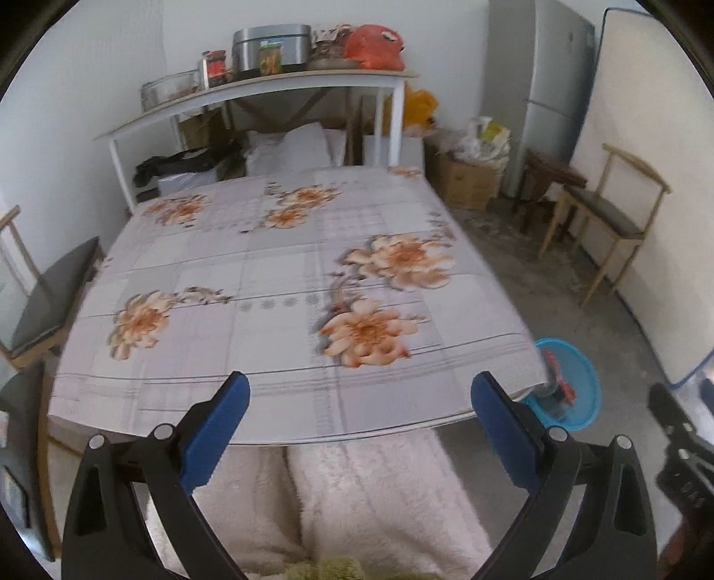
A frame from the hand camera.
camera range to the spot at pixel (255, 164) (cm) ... 105.4
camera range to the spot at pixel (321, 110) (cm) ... 155.6
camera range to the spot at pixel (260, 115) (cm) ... 134.3
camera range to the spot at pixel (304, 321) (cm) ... 26.2
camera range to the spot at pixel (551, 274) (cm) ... 106.5
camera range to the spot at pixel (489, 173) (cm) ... 127.4
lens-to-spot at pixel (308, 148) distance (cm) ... 119.6
